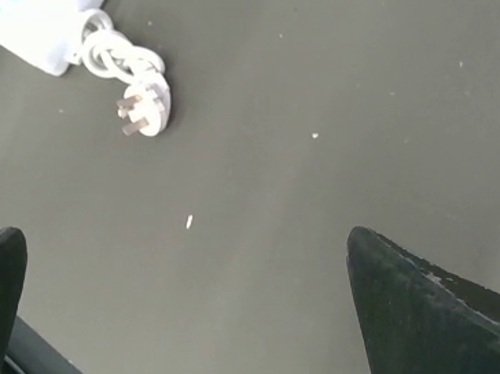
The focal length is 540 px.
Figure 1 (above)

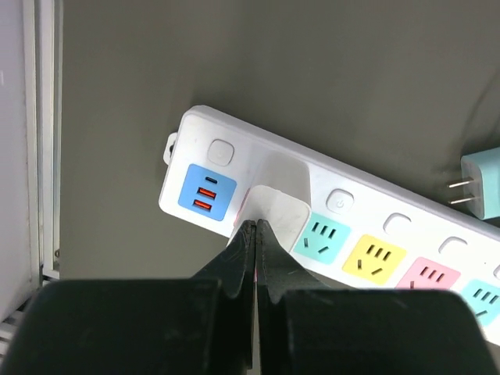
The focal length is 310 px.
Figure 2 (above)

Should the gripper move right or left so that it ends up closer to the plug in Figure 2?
Right.

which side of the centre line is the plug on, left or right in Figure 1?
Left.

